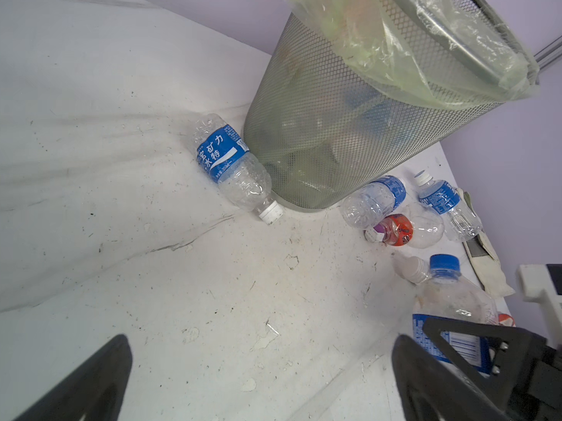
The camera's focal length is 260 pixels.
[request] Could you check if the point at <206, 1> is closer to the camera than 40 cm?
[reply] No.
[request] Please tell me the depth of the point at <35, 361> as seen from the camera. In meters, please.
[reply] 0.218 m.
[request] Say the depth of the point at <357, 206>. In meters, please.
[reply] 0.458 m.
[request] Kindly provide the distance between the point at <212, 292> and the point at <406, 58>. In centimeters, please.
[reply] 29.2 cm.
